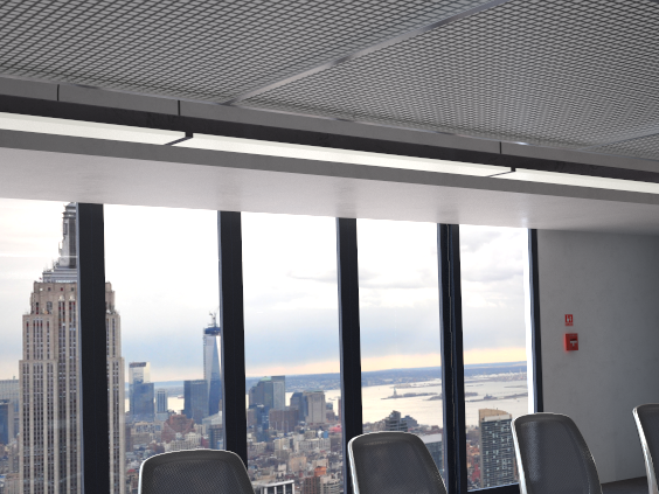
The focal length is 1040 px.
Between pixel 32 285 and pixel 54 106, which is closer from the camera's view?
pixel 54 106

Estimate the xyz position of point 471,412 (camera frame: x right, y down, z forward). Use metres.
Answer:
(1.30, 1.52, 9.39)

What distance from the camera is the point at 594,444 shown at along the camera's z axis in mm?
10327

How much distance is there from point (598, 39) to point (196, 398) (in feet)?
18.6

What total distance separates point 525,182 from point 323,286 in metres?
2.08

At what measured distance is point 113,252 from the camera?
7493 mm

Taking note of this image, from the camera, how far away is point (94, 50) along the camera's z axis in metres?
2.63

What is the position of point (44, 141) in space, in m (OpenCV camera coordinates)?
(-1.41, -0.52, 5.21)

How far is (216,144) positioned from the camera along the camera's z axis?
4650mm

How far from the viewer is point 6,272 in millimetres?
7013

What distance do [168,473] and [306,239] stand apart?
483cm

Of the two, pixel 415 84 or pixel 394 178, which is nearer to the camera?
pixel 415 84

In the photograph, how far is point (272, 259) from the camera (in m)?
8.31

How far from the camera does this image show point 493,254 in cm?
973

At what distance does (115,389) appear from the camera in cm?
740

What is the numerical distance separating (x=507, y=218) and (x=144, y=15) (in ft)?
22.5

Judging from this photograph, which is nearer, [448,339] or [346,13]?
[346,13]

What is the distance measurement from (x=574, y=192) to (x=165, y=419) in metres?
3.44

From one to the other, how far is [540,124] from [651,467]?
2.35 metres

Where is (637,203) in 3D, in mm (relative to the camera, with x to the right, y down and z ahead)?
(2405, -337, 8073)

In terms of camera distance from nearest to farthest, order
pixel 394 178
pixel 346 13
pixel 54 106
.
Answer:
pixel 346 13, pixel 54 106, pixel 394 178

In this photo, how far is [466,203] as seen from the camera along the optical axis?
778 centimetres

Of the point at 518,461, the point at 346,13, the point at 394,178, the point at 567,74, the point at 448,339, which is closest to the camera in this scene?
the point at 346,13
